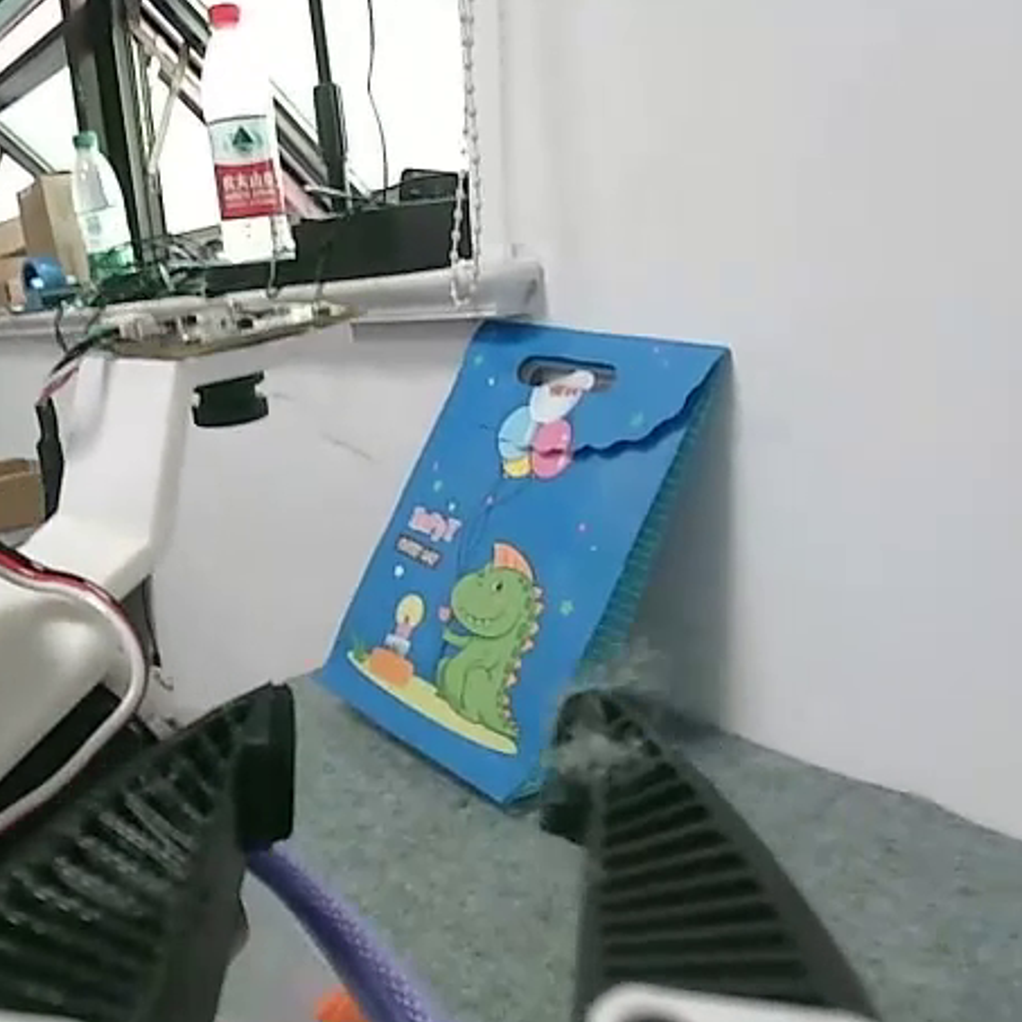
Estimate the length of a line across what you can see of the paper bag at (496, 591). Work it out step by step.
Physical size: about 25.9 cm
Edge pixels: (422, 753), (614, 337)
Size in the image = sqrt((614 - 422)^2 + (753 - 337)^2) = 458 px
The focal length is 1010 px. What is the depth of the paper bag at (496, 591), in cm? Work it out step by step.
Depth = focal length * physical size / size in the image = 1010 * 25.9 / 458 = 57.1 cm
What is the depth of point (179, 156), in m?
1.357
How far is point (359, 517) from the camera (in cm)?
86.6
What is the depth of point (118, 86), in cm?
135.2
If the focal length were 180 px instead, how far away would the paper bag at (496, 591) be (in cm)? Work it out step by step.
Depth = focal length * physical size / size in the image = 180 * 25.9 / 458 = 10.2 cm
